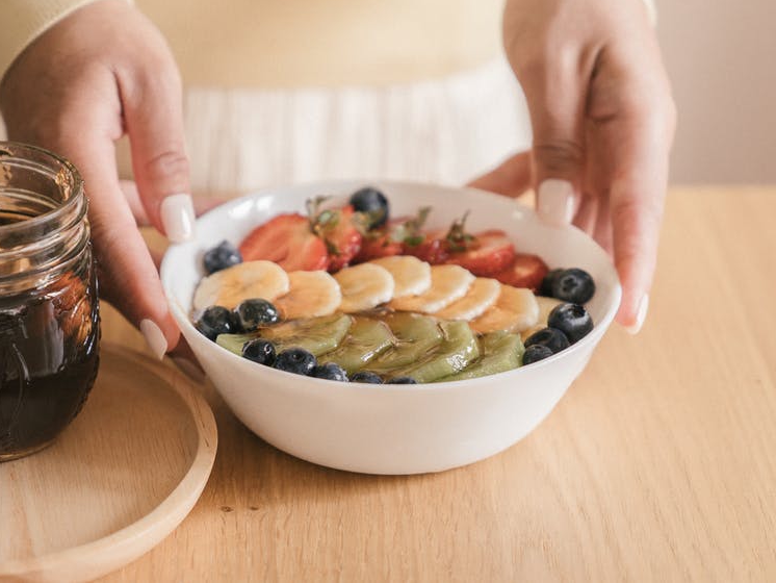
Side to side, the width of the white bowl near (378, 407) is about fourteen centimetres.
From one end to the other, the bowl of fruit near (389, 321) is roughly sixteen centimetres.
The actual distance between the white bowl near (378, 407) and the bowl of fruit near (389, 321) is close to seven centimetres.
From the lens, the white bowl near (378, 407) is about sixty-one centimetres away.
